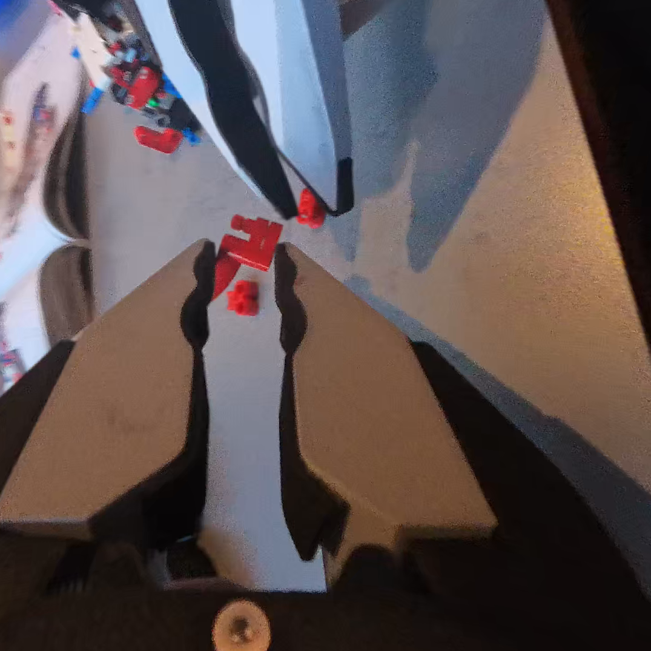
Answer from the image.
- Could you figure out which of the surface at <398, 407> and the surface at <133, 117> is farther away? Tell me briefly.
- Probably the surface at <133, 117>.
- Could you estimate how far the surface at <37, 461> is from the camera? (in mm) Tell me briefly.
- Around 67 millimeters.
- Guess how far the surface at <338, 299> is from the lens. (in mm) Answer in a sentence.
- It's roughly 108 millimeters from the lens.
